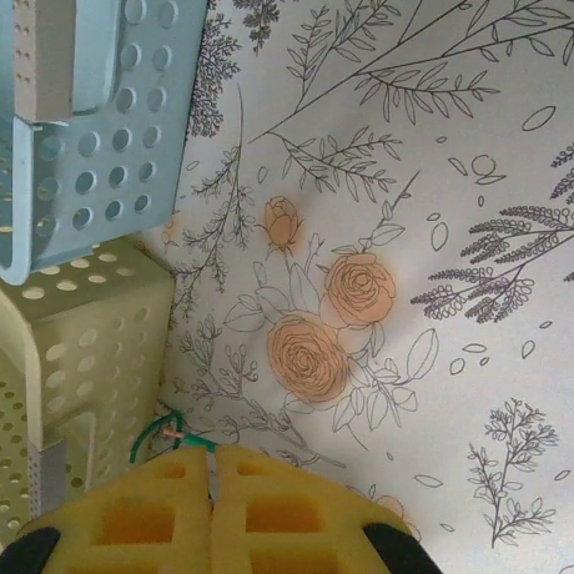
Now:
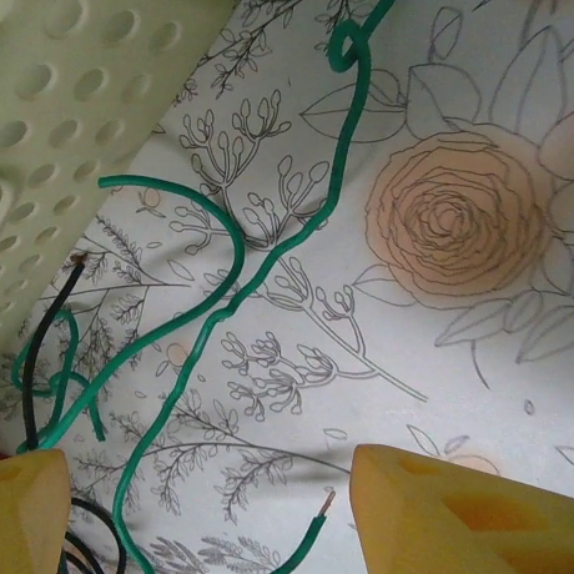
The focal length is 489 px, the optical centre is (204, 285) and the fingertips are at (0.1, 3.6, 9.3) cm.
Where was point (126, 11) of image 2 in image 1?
[116, 319]
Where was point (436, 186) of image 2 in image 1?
[291, 345]
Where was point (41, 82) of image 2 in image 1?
[88, 363]
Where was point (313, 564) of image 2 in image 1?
out of view
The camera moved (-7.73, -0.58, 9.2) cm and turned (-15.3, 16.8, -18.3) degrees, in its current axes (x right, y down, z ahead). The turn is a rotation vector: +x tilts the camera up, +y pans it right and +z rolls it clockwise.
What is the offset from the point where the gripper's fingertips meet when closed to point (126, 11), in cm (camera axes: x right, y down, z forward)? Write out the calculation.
Same point in image 1: (116, 319)
Lens distortion: small
Without the rotation = (116, 319) rotated by (15.3, -16.8, 18.3) degrees = (-33, 126)
Disparity in x = -33 - 126 = -159 px
Pixels from centre = -33 - 204 = -237 px
Depth = (focal length × move right - pixels from centre × move ahead) / disparity = (489 × (-7.73) - (-237) × 9.2) / (-159) = (-3779.97 - (-2180.4)) / (-159) = -1599.57 / (-159) = 10.1 cm
Right of the camera = (x - centre x) × depth / focal length = (126 - 204) × 10.1 / 489 = -1.6 cm
Down from the camera = (y - centre y) × depth / focal length = (11 - 285) × 10.1 / 489 = -5.7 cm
From the fingertips = (right, down, depth) - fingertips = (-1.6, -5.7, 10.1) - (0.1, 3.6, 9.3) = (-1.7, -9.3, 0.8) cm
Would the fingertips close on that exact spot? no
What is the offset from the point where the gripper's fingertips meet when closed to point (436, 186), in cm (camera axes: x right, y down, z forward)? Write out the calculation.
Same point in image 1: (291, 345)
Lens distortion: small
Without the rotation = (291, 345) rotated by (15.3, -16.8, 18.3) degrees = (146, 216)
Disparity in x = 146 - 436 = -290 px
Pixels from centre = 146 - 204 = -58 px
Depth = (focal length × move right - pixels from centre × move ahead) / disparity = (489 × (-7.73) - (-58) × 9.2) / (-290) = (-3779.97 - (-533.6)) / (-290) = -3246.37 / (-290) = 11.2 cm
Right of the camera = (x - centre x) × depth / focal length = (436 - 204) × 11.2 / 489 = 5.3 cm
Down from the camera = (y - centre y) × depth / focal length = (186 - 285) × 11.2 / 489 = -2.3 cm
From the fingertips = (right, down, depth) - fingertips = (5.3, -2.3, 11.2) - (0.1, 3.6, 9.3) = (5.2, -5.9, 1.9) cm
Would the fingertips close on that exact spot? no
